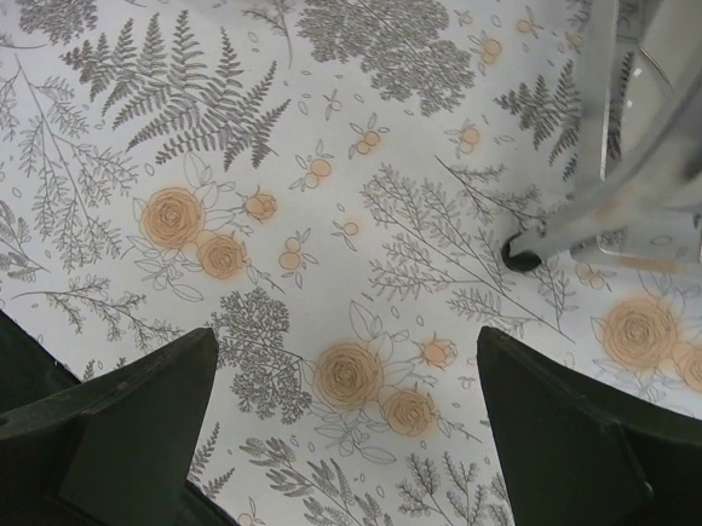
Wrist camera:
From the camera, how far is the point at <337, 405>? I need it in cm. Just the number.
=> 27.8
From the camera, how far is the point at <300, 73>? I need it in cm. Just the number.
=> 30.7
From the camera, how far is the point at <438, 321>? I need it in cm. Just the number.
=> 28.1
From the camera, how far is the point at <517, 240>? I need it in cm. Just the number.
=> 27.1
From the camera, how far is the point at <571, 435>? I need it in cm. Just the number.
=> 8.6
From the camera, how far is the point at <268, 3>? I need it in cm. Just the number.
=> 31.5
